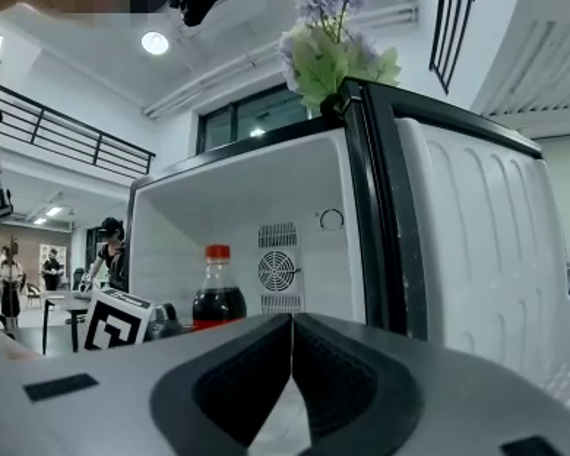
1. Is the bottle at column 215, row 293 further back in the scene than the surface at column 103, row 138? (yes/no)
No.
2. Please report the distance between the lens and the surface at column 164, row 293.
392 mm.
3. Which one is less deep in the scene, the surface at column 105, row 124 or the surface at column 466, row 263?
The surface at column 466, row 263.
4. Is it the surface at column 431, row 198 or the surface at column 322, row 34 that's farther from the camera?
The surface at column 322, row 34.
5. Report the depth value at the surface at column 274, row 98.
4022 mm.
